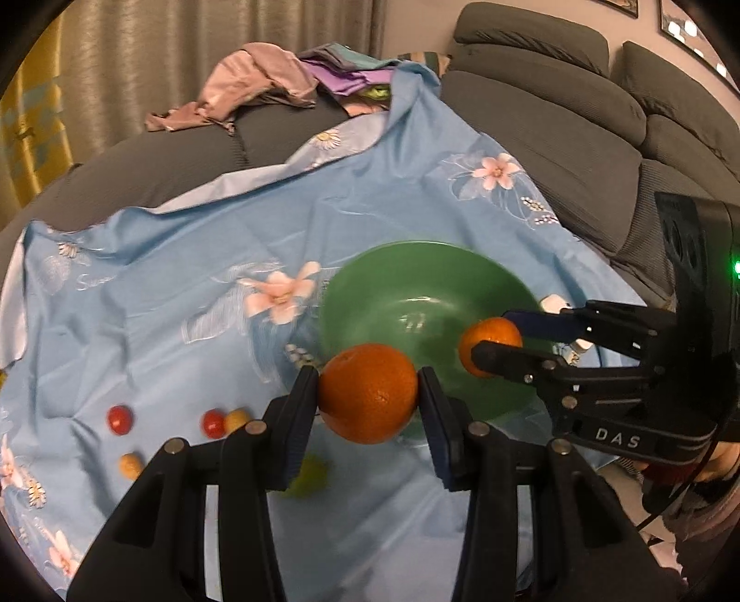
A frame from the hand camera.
Operator: Given the blue floral cloth located at (173, 314), is the small yellow fruit located at (232, 417) down or up from it in the picture?
Robot: down
Operator: In this gripper camera view, is the large orange located at (368, 385) narrow enough to fit between fingers that open to 7.5 centimeters? Yes or no?
Robot: yes
Operator: For a robot that picked up the small yellow fruit located at (232, 417), which way would it carry it to reach the large orange located at (368, 385), left or right in the frame?
Robot: right
Operator: In the picture, is the blue floral cloth located at (173, 314) further left or further right than the large orange located at (368, 385)?
Robot: left
Operator: Moving the blue floral cloth located at (173, 314) so it sits at the large orange located at (368, 385): farther from the camera, or closer to the camera?
Robot: closer
Operator: Does moving the small yellow fruit located at (232, 417) to where the large orange located at (368, 385) is mean moving it farther from the camera or closer to the camera?
Robot: closer
